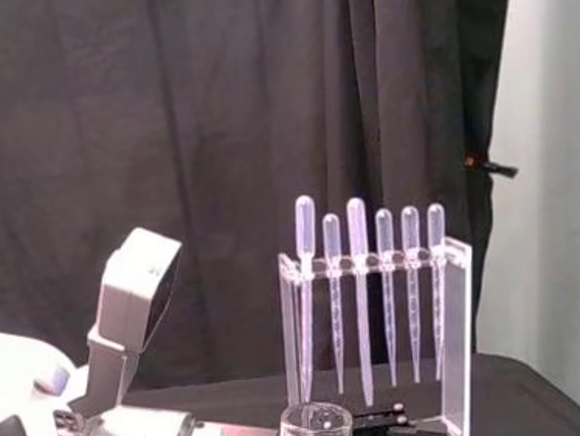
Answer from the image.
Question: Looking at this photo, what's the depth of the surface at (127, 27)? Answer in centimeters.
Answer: 112.7 cm.

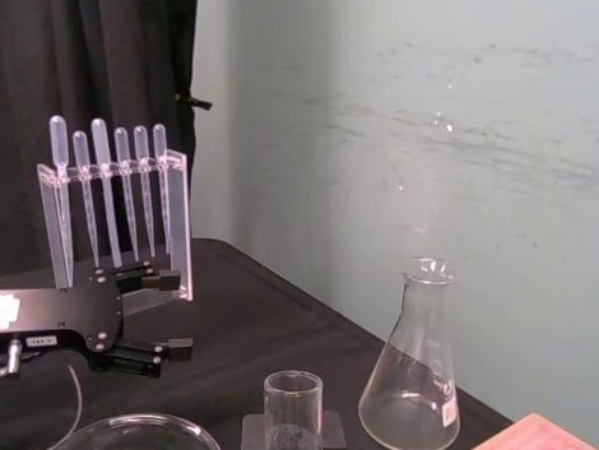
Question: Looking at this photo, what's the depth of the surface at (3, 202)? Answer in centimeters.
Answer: 108.9 cm.

